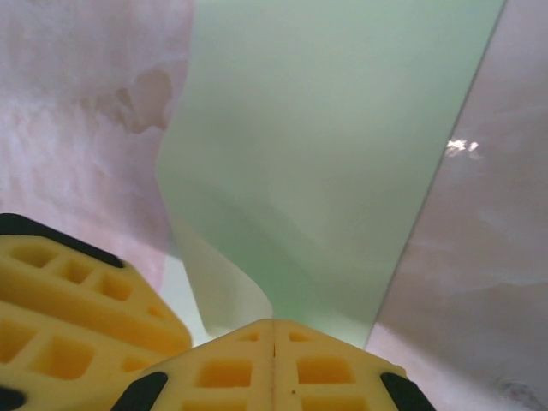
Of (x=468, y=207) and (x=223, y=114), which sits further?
(x=223, y=114)

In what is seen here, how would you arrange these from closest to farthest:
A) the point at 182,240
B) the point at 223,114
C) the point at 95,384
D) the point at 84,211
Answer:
the point at 95,384 < the point at 223,114 < the point at 182,240 < the point at 84,211

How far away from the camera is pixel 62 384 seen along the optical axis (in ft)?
0.219

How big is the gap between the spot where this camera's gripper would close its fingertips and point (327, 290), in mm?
23

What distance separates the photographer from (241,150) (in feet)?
0.385

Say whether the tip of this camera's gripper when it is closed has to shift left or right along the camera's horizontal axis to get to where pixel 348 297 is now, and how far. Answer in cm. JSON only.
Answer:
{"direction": "right", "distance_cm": 2.2}

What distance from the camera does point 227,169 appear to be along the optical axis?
0.403 feet

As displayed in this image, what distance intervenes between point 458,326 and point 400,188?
0.126 ft

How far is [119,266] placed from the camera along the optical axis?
10.7cm

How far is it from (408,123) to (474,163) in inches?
0.72

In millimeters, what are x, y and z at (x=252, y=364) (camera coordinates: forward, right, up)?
(68, -5, -32)

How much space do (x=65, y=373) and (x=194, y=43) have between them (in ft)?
0.360

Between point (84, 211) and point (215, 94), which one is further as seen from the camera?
point (84, 211)

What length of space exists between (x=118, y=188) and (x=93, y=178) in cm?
2.3

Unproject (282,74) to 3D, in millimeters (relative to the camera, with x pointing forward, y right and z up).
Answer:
(104, 2, 41)

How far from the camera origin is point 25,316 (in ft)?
0.243

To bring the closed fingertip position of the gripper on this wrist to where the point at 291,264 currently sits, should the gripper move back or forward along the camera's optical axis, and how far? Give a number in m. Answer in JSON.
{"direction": "forward", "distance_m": 0.020}

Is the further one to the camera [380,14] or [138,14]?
[138,14]

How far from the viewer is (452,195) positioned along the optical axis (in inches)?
3.23

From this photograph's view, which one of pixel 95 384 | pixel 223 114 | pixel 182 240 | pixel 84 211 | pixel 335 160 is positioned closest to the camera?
pixel 95 384

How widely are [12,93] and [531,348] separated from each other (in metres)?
0.296

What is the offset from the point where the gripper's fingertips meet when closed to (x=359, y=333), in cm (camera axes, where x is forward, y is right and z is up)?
(0.9, 2.5, -0.3)

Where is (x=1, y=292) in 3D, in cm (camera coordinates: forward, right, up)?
(8.0, -6.6, -2.0)

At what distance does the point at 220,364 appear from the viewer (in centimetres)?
7.1

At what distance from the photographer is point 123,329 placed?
0.089 m

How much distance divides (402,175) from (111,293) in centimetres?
8.9

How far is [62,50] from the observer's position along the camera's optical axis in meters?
0.176
